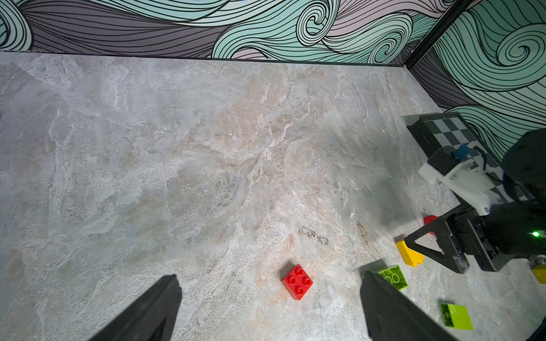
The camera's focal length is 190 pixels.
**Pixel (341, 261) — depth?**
12.7 inches

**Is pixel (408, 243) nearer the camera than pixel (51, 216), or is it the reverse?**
Pixel (51, 216)

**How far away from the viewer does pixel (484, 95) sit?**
23.9 inches

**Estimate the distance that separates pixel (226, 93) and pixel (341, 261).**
15.5 inches

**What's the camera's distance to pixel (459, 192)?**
10.4 inches

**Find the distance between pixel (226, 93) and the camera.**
17.1 inches

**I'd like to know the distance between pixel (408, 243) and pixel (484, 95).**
24.4 inches

